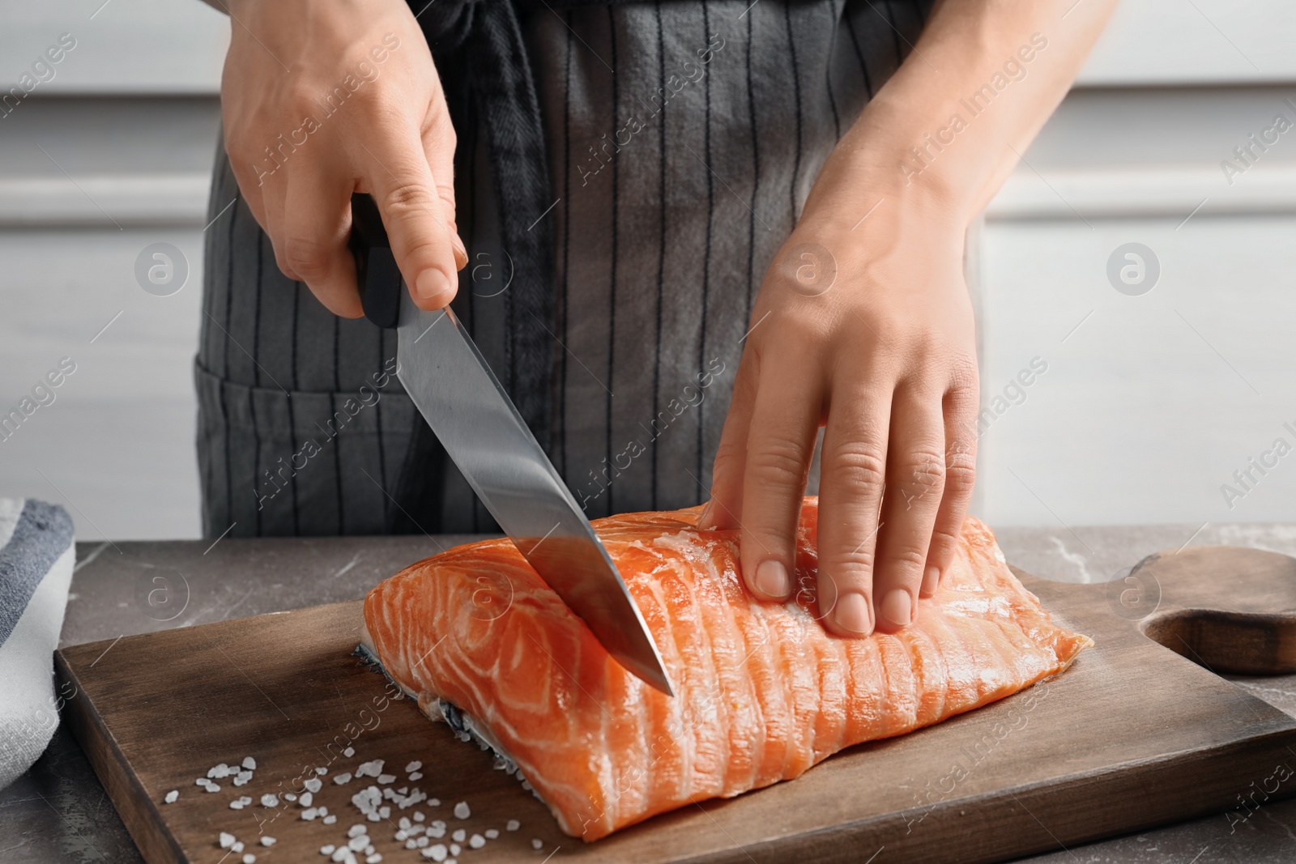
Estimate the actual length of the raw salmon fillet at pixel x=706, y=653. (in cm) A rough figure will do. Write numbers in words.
Twenty-seven centimetres

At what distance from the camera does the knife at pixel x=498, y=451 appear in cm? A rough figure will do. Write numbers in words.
Sixty-one centimetres

